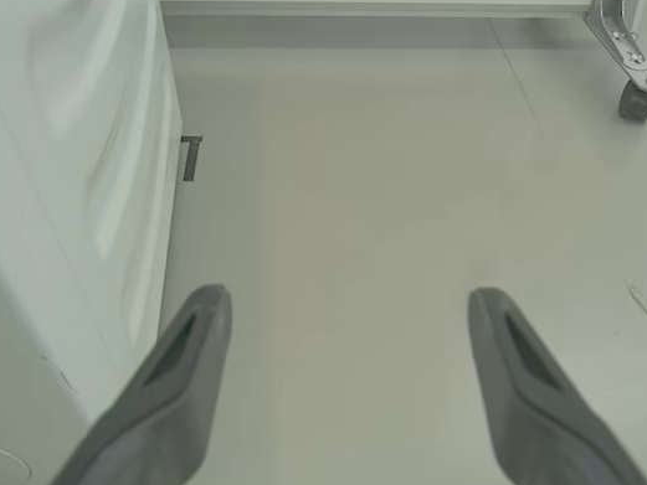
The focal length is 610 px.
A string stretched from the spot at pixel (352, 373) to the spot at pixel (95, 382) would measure 229 mm.
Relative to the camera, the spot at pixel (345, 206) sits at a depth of 665 mm.
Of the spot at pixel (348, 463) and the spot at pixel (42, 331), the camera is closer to the spot at pixel (42, 331).
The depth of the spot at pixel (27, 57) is 280 mm.
